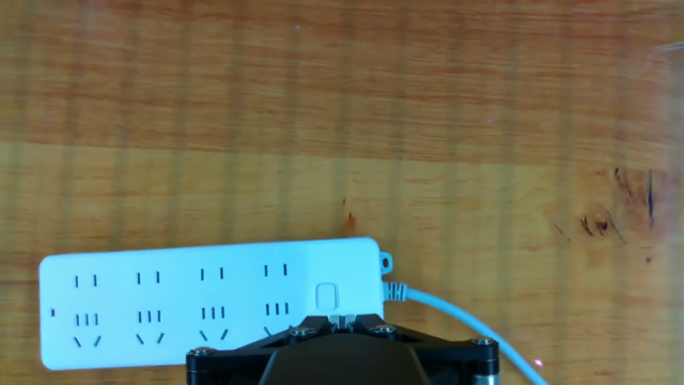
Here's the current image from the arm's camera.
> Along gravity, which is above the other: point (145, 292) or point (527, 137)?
Point (145, 292)
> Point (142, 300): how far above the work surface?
2.9 centimeters
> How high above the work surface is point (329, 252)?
2.8 centimeters
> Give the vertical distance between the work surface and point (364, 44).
0.0 centimeters
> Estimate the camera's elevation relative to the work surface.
34.5 centimeters
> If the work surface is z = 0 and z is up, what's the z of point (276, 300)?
2.8 centimeters
